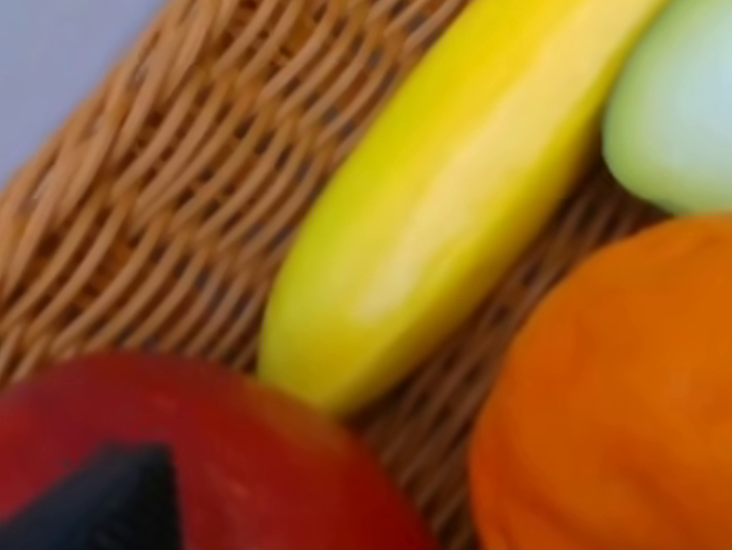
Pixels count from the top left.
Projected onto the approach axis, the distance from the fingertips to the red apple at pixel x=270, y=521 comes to 0.019 metres.
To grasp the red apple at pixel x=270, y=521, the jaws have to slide left.
